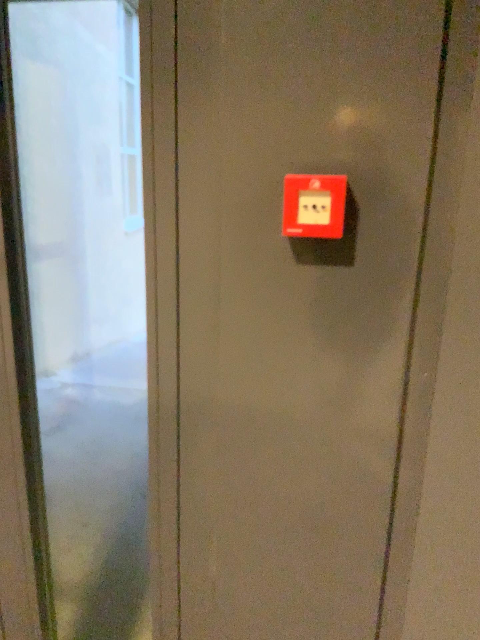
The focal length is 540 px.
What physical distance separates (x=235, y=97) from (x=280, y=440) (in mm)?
559

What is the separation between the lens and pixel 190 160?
0.84 metres

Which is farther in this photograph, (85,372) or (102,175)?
(85,372)

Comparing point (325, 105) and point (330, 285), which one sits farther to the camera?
point (330, 285)

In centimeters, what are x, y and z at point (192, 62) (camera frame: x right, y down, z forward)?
(-7, -37, 80)

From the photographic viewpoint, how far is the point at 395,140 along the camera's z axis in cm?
77

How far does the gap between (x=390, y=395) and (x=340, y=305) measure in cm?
17

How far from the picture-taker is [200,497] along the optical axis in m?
1.00

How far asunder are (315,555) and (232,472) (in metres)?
0.21

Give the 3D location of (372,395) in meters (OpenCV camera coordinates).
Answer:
(0.22, 0.13, 0.88)

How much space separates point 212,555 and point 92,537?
147 centimetres

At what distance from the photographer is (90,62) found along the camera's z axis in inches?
122

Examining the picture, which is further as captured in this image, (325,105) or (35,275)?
(35,275)

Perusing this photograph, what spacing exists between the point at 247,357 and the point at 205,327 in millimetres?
87

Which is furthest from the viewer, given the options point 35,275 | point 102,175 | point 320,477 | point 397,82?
point 35,275

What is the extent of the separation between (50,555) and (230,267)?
1.83m

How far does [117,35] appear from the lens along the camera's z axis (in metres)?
3.06

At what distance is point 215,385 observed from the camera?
0.93m

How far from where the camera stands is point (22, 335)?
3.41 ft

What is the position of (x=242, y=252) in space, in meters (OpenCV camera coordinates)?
(0.01, -0.10, 0.86)

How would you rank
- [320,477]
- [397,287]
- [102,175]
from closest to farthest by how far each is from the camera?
[397,287]
[320,477]
[102,175]

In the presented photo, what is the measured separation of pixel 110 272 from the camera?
3.40 metres

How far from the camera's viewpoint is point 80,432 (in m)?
3.16
